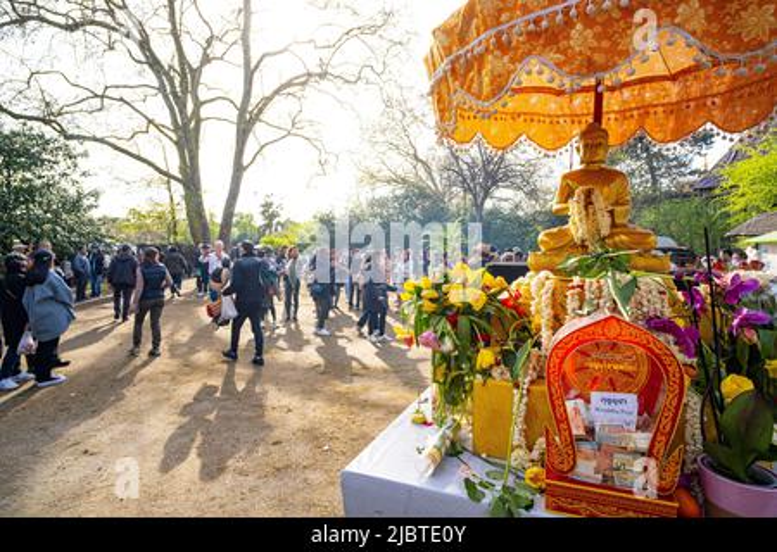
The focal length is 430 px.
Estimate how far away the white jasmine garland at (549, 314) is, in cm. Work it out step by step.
Edges: (547, 280), (547, 350)
Actual size ≈ 35.4 cm
Apparent size = 350 - 280 = 70 px
Distance = focal length × actual size / apparent size = 430 × 35.4 / 70 = 217.5 cm
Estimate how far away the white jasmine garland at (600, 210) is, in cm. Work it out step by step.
Edges: (594, 188), (606, 237)
Actual size ≈ 28.2 cm
Apparent size = √((606 - 594)² + (237 - 188)²) = 50 px
Distance = focal length × actual size / apparent size = 430 × 28.2 / 50 = 242.5 cm
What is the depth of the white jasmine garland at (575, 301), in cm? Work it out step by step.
Edges: (575, 276), (575, 318)
Actual size ≈ 18.7 cm
Apparent size = 318 - 276 = 42 px
Distance = focal length × actual size / apparent size = 430 × 18.7 / 42 = 191.5 cm
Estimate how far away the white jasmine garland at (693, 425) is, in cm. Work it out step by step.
Edges: (693, 388), (692, 470)
Actual size ≈ 36.6 cm
Apparent size = √((693 - 692)² + (470 - 388)²) = 82 px
Distance = focal length × actual size / apparent size = 430 × 36.6 / 82 = 191.9 cm
